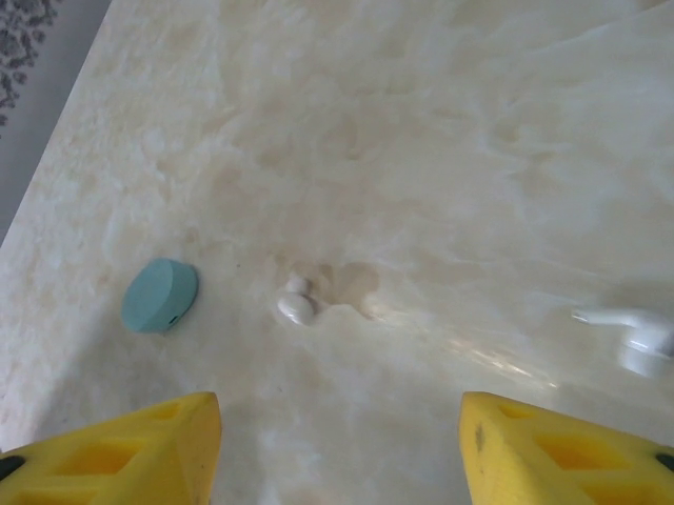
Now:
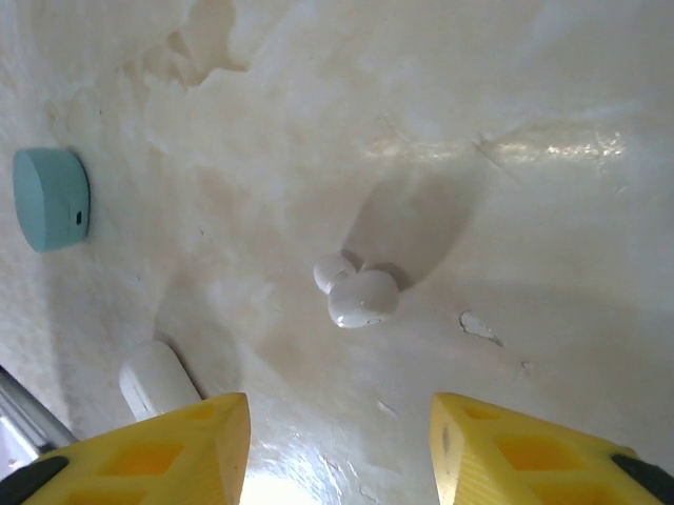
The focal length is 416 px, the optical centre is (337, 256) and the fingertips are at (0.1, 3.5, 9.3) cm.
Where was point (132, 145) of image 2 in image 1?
[252, 301]
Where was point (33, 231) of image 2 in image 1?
[135, 313]
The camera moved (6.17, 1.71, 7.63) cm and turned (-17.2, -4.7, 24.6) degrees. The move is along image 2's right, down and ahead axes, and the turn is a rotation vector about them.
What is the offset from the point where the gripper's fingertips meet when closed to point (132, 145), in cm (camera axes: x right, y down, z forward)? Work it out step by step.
Same point in image 1: (252, 301)
Lens distortion: small
Without the rotation = (252, 301) rotated by (17.2, 4.7, -24.6) degrees = (286, 203)
Disparity in x = 286 − 132 = 154 px
Pixels from centre = 286 − 337 = -51 px
Depth = (focal length × move right − pixels from centre × move ahead) ÷ disparity = (416 × 6.17 − (-51) × 7.63) ÷ 154 = (2566.72 − (-389.13)) ÷ 154 = 2955.85 ÷ 154 = 19.2 cm
Right of the camera ≈ -9.6 cm
Down from the camera ≈ -5.2 cm
From the fingertips = (right, down, depth) − fingertips = (-9.6, -5.2, 19.2) − (0.1, 3.5, 9.3) = (-9.7, -8.7, 9.9) cm
Would the fingertips close on that exact spot? no
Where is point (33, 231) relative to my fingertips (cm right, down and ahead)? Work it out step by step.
Same point in image 1: (135, 313)
Lens distortion: small
Without the rotation = (135, 313) rotated by (17.2, 4.7, -24.6) degrees = (193, 259)
Disparity in x = 193 − 33 = 160 px
Pixels from centre = 193 − 337 = -144 px
Depth = (focal length × move right − pixels from centre × move ahead) ÷ disparity = (416 × 6.17 − (-144) × 7.63) ÷ 160 = (2566.72 − (-1098.72)) ÷ 160 = 3665.44 ÷ 160 = 22.9 cm
Right of the camera ≈ -17.0 cm
Down from the camera ≈ -1.4 cm
From the fingertips = (right, down, depth) − fingertips = (-17.0, -1.4, 22.9) − (0.1, 3.5, 9.3) = (-17.1, -4.9, 13.6) cm
Would the fingertips close on that exact spot? no
